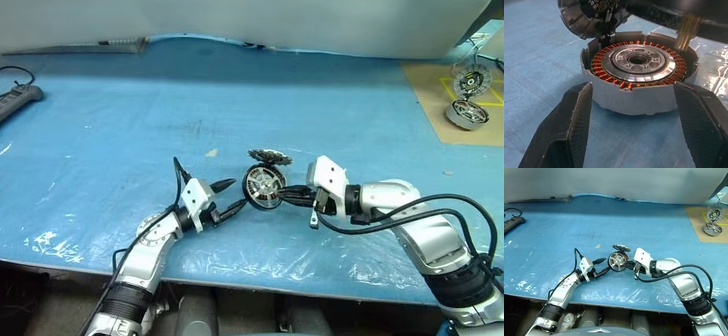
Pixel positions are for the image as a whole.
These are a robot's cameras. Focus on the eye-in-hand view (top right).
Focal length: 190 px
Of the pair point (579, 145) and the motor housing located at (640, 73), the one farther out is the motor housing located at (640, 73).
Between point (592, 53) and point (652, 145), the greater distance from the camera belongs to point (592, 53).
The distance between the lens and point (715, 166) is 7 centimeters.
The direct distance between point (715, 166) and the motor housing located at (640, 73) works out to 8 centimeters.
The distance between the lens and point (617, 96) is 12 centimeters.
